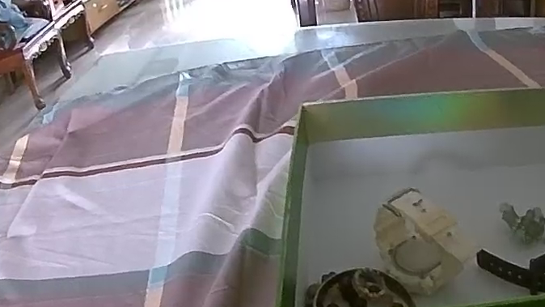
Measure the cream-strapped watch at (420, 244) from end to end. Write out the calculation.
True size ≈ 6.4 cm
Endpoints: (387, 199), (448, 281)
Size in the image = √((448 − 387)² + (281 − 199)²) = 102 px
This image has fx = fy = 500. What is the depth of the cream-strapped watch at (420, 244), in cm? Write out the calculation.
Distance from the camera = focal length × true size ÷ size in the image = 500 × 6.4 ÷ 102 = 31.4 cm
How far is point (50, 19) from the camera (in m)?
2.760
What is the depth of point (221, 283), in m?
0.311
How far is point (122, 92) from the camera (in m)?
0.609
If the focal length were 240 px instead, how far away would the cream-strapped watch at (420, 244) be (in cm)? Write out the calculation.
Distance from the camera = focal length × true size ÷ size in the image = 240 × 6.4 ÷ 102 = 15.1 cm
